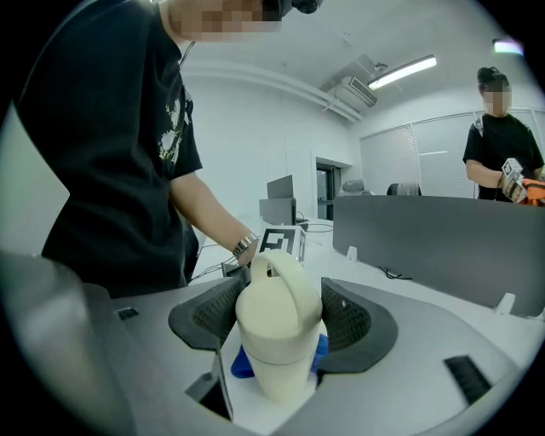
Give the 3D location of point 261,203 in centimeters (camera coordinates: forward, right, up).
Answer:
(152.1, -20.2, 17.6)

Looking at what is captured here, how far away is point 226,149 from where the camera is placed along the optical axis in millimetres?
1530

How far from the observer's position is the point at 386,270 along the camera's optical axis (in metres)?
0.34

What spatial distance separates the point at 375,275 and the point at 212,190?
1744 mm

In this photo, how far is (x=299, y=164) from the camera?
199.8 cm

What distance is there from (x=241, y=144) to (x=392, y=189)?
1891mm

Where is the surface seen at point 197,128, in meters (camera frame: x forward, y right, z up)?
(1.327, -1.081, 1.200)

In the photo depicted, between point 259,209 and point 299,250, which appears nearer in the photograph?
point 299,250

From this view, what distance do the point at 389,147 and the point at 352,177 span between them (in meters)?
1.02

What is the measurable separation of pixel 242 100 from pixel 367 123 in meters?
2.44

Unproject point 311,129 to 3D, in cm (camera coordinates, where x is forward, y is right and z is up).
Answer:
(203.2, 58.9, 161.6)

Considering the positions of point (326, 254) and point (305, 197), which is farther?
point (305, 197)

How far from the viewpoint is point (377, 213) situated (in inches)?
14.18

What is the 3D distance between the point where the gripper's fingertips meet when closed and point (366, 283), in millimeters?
364

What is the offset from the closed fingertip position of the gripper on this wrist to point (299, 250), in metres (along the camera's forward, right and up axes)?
(0.077, 0.037, 0.006)

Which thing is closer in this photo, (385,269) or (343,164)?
(385,269)

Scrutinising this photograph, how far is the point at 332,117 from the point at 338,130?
308mm

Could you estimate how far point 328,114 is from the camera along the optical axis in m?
2.17

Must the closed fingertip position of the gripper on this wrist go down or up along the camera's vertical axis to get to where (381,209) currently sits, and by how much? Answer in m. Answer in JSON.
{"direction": "up", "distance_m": 0.084}

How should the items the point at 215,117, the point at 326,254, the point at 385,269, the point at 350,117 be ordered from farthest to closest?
the point at 350,117 > the point at 215,117 > the point at 326,254 > the point at 385,269

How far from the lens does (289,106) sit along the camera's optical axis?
5.965ft

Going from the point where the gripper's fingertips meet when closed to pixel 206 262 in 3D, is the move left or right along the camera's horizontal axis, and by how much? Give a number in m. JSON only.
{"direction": "left", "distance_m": 0.286}

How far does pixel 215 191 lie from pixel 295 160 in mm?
1300

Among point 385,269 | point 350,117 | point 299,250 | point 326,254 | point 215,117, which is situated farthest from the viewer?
point 350,117

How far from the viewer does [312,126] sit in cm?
203.0

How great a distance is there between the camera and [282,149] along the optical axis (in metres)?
1.85

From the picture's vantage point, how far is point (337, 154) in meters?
2.34
